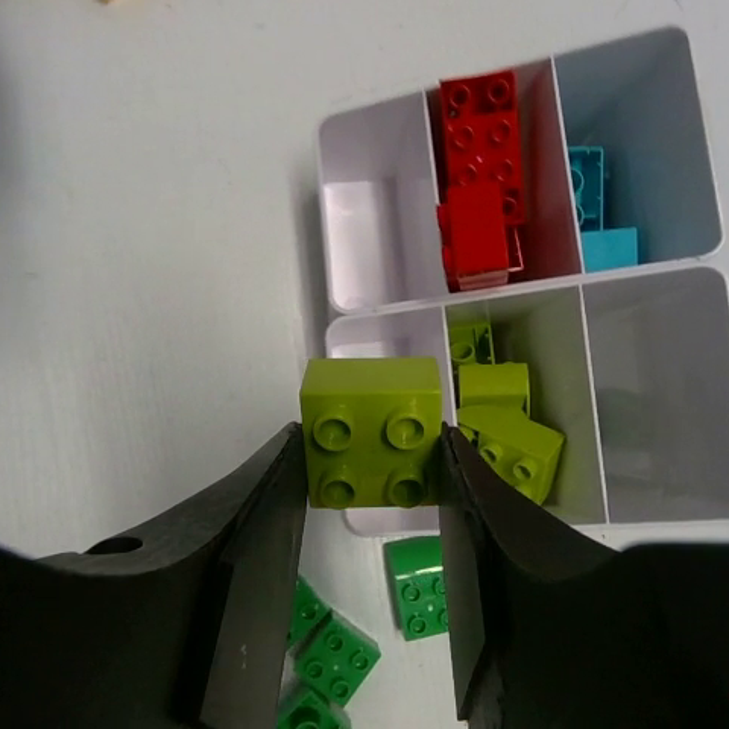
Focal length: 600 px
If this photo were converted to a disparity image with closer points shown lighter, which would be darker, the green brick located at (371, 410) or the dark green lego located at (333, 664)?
the dark green lego
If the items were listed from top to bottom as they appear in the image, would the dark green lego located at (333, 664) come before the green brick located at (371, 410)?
no
